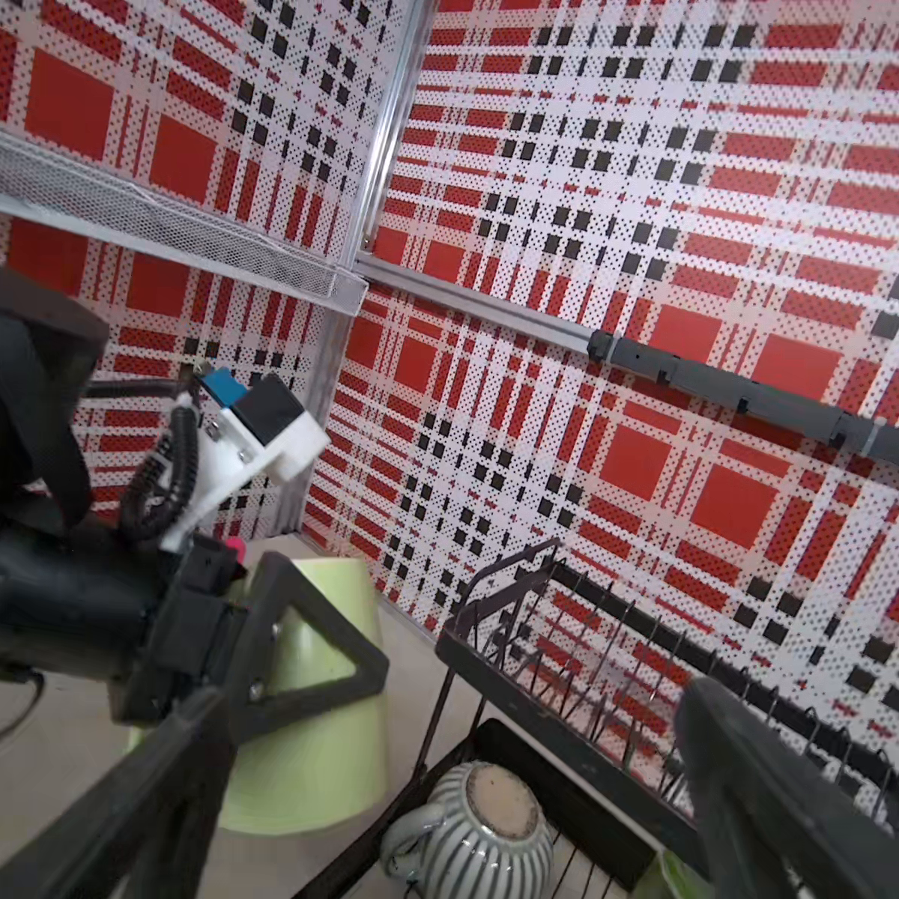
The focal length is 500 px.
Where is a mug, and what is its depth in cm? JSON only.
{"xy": [472, 847], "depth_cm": 35.8}
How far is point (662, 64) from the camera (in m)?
0.591
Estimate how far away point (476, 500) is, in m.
0.748
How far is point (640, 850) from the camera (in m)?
0.437
